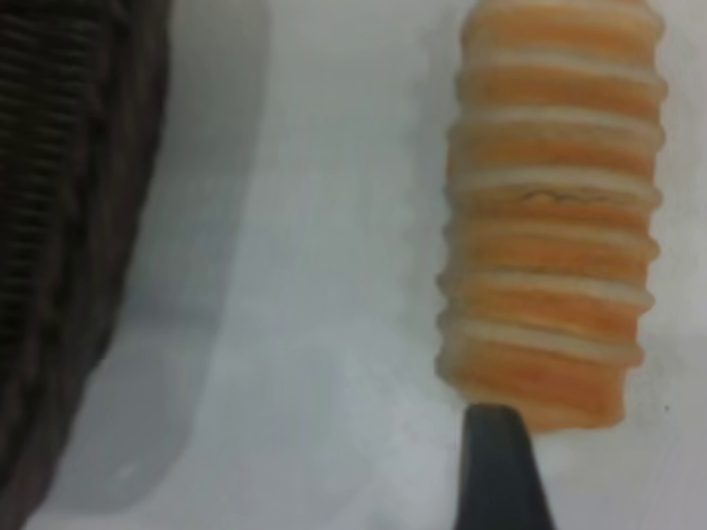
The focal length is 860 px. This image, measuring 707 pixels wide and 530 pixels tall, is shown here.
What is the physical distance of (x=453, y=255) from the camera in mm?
263

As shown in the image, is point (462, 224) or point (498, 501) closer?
point (498, 501)

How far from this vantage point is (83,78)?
0.302 metres

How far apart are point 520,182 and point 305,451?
11.0 centimetres

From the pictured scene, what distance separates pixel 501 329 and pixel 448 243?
3.9 centimetres

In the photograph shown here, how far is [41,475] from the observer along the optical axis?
0.676 feet

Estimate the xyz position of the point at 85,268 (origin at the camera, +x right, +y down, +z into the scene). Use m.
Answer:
(-0.063, 0.001, 0.201)

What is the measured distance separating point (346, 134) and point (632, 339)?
0.117 meters

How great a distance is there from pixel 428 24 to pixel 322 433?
0.147m

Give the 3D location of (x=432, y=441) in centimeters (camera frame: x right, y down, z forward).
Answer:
(2.5, 5.7, 27.8)

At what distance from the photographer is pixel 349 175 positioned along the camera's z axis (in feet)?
0.971

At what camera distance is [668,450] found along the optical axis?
0.273 meters

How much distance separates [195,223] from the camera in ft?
0.973

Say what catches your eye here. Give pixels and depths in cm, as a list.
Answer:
- bread (552, 189): 25.1 cm

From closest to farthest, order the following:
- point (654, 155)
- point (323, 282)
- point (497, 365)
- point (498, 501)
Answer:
point (498, 501)
point (497, 365)
point (654, 155)
point (323, 282)

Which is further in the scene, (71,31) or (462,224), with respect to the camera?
(71,31)

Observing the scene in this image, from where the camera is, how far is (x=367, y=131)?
0.299 m

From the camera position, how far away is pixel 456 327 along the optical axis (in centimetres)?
25.4
